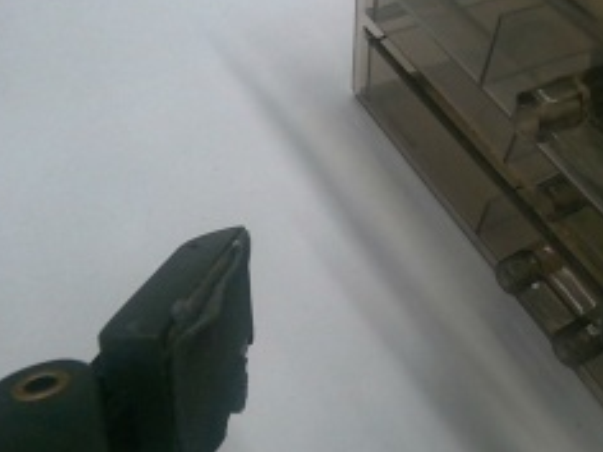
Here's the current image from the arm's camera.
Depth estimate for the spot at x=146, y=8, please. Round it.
26 cm
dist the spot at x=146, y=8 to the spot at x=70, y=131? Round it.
8 cm
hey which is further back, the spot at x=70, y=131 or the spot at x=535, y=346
The spot at x=70, y=131
